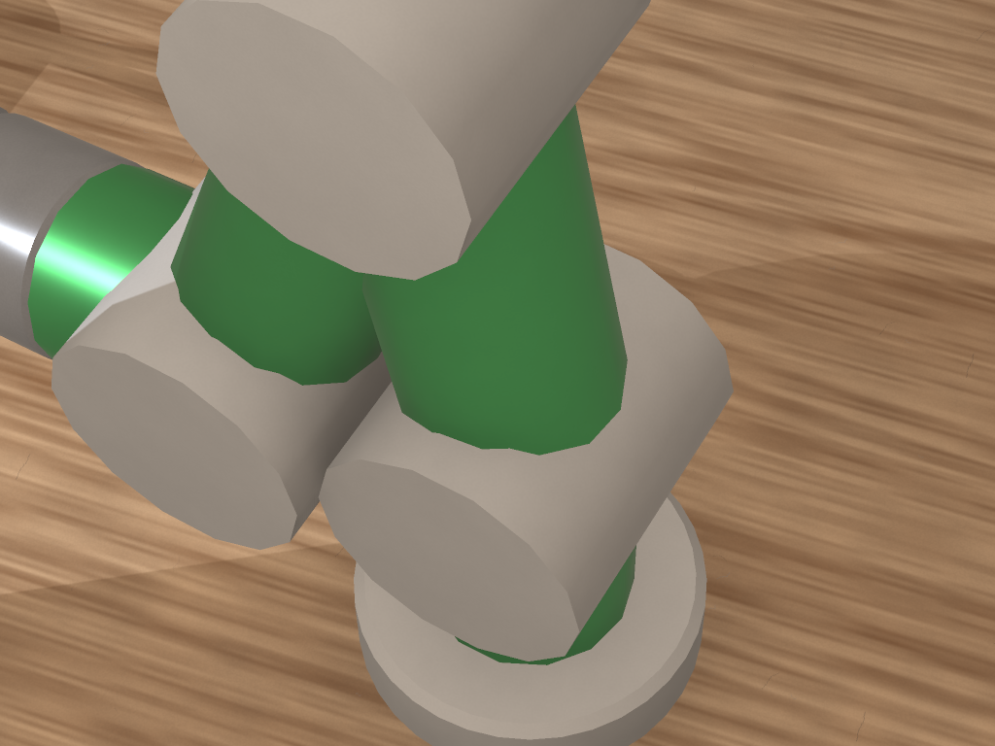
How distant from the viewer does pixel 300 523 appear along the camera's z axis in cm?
77.3

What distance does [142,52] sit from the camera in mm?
1041

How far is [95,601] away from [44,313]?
0.455 feet

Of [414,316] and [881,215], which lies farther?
[881,215]

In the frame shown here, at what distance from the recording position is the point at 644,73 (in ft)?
3.379

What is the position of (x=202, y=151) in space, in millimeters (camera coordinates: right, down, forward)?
(-80, -60, 644)

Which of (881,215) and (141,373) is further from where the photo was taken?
(881,215)

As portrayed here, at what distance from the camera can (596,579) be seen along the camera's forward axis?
740mm

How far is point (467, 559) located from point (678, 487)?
0.184 m

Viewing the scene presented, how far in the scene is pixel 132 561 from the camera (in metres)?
0.896

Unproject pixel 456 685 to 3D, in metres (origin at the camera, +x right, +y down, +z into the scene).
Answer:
(-0.014, 0.108, 0.825)

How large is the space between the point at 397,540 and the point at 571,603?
0.065m

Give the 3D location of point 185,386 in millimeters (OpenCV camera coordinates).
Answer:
(-95, 4, 729)

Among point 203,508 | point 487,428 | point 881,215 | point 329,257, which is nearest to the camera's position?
point 329,257

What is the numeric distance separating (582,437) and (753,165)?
301 mm

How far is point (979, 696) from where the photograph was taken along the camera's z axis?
85.9cm

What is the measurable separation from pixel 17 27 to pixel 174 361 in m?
0.368

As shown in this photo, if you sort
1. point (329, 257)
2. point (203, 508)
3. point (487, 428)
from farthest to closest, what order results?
point (203, 508) > point (487, 428) > point (329, 257)

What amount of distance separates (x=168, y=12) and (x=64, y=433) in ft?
0.733

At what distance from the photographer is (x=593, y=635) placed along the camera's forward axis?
32.51 inches

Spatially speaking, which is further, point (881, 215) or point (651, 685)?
point (881, 215)

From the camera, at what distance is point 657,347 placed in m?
0.755

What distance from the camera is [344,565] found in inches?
35.17
